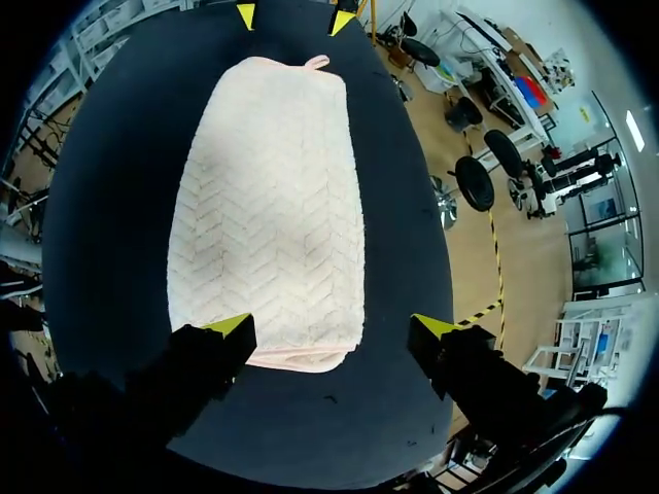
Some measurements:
Give the pixel coordinates of the towel. Return JSON. -> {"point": [269, 217]}
How far does pixel (275, 116) lie from the point of view of this shot? I need it in centimeters. Return JSON. -> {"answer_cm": 21.5}
